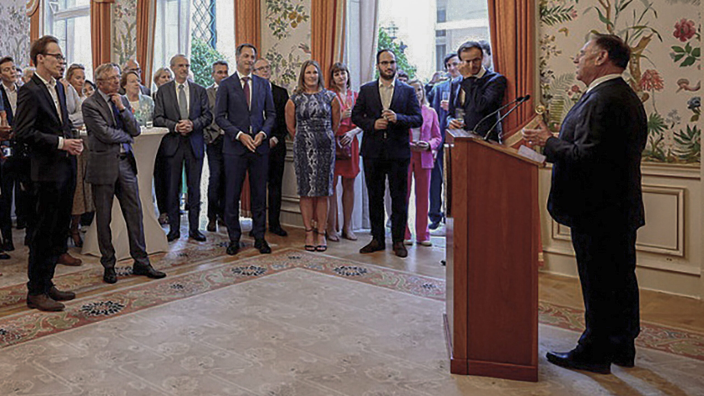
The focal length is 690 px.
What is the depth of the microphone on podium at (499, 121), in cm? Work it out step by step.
Endpoints: (482, 137), (527, 94)
Actual size ≈ 28.4 cm
Size in the image = √((527 - 482)² + (137 - 94)²) = 62 px
Distance from the camera = focal length × actual size / size in the image = 690 × 28.4 / 62 = 316.1 cm
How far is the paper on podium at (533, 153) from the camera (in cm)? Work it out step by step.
Endpoints: (518, 148), (545, 161)
Actual size ≈ 12.7 cm
Size in the image = √((545 - 518)² + (161 - 148)²) = 30 px
Distance from the camera = focal length × actual size / size in the image = 690 × 12.7 / 30 = 292.1 cm
